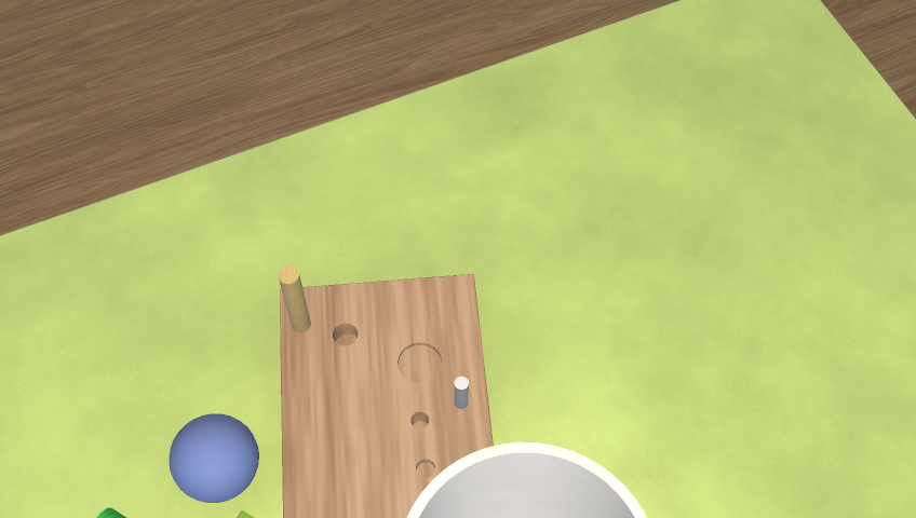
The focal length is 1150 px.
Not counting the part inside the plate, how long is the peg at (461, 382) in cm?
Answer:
about 2 centimetres
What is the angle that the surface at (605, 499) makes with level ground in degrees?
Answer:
about 90 deg
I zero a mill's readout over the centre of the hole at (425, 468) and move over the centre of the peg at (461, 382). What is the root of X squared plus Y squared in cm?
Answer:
about 4 centimetres
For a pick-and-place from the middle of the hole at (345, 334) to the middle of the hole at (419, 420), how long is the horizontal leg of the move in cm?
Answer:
about 6 centimetres
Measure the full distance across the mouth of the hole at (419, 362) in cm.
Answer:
about 2 centimetres
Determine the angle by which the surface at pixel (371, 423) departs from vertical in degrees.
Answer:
about 90 deg
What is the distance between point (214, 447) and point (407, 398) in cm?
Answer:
about 9 centimetres
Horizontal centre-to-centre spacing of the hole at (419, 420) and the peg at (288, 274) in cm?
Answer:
about 8 centimetres
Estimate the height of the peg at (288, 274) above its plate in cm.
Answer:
about 5 centimetres
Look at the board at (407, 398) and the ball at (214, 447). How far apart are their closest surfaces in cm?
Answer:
about 1 centimetre
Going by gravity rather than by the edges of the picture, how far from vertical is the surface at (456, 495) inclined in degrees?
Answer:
about 0 deg
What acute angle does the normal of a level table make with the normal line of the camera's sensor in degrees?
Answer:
about 30 deg
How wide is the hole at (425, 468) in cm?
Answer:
about 1 centimetre
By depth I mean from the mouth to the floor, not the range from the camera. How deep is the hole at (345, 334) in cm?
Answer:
about 1 centimetre
